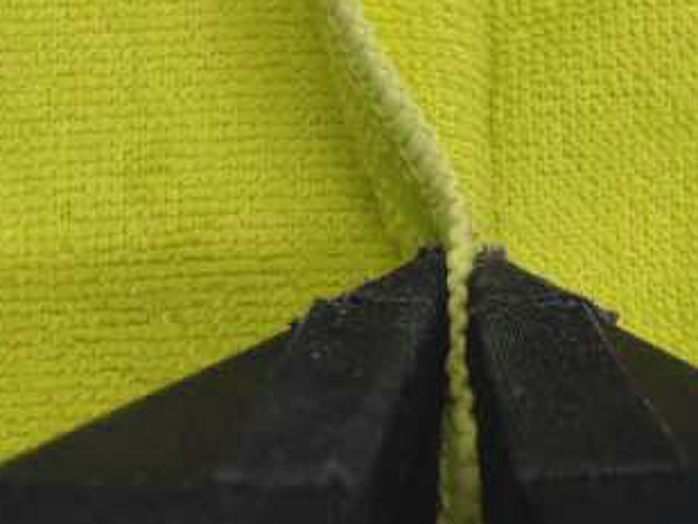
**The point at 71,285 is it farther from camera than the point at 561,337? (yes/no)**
Yes

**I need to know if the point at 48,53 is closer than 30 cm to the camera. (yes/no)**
Yes

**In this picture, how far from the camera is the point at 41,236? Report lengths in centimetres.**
16.9

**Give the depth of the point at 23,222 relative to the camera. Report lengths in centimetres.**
16.9

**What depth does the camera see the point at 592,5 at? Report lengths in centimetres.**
16.8

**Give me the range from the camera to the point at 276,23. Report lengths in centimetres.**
17.1

